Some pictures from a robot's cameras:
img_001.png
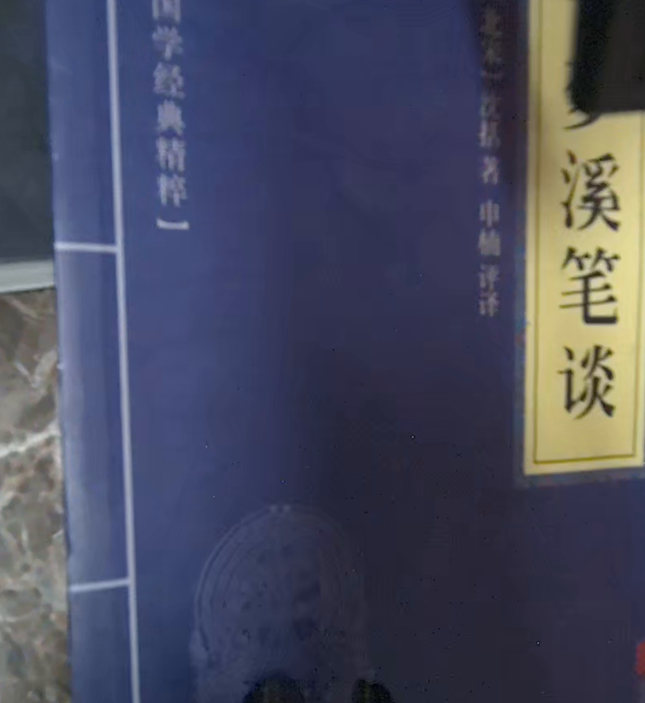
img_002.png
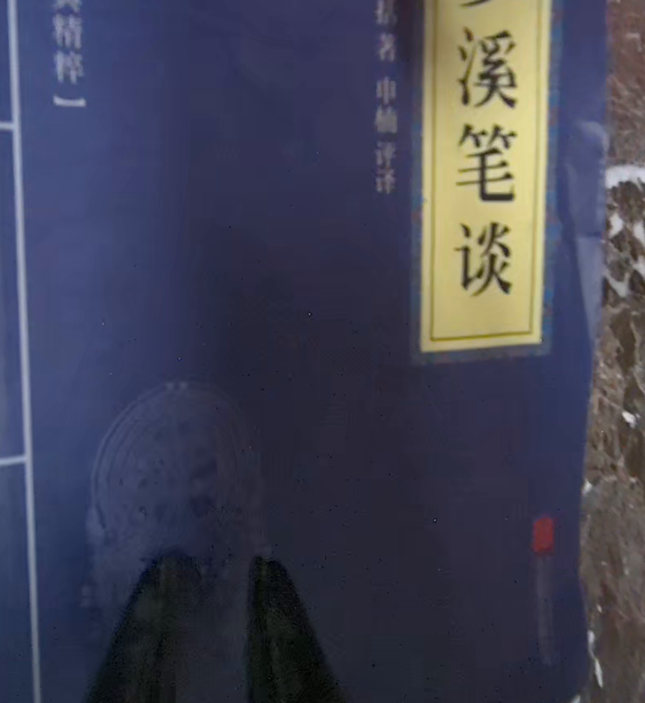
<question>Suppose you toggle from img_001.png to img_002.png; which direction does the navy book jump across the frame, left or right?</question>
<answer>left</answer>
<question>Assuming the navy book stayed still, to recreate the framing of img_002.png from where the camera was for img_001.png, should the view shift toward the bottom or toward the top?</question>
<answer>toward the bottom</answer>
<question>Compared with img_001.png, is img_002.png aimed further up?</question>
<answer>no</answer>
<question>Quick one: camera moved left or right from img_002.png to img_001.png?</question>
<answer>left</answer>
